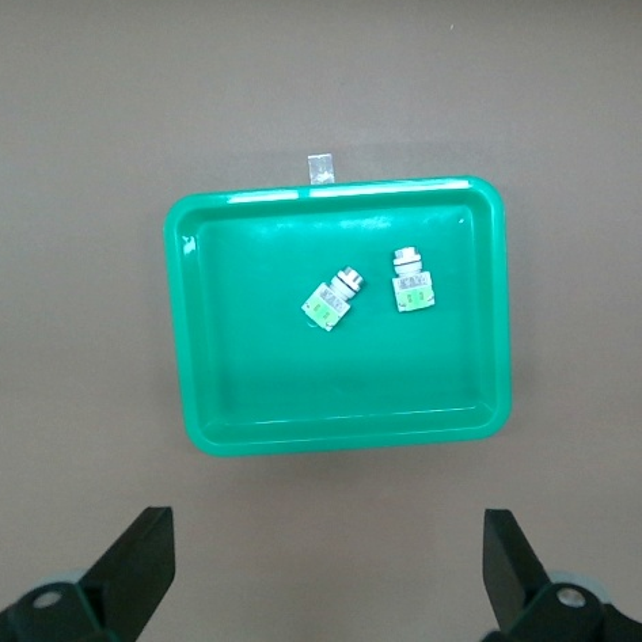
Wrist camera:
For alignment with the green tray near x=270, y=383, the direction of travel is left.
The gripper's remaining advance to be level with the green tray near x=270, y=383 is 15.2 inches.
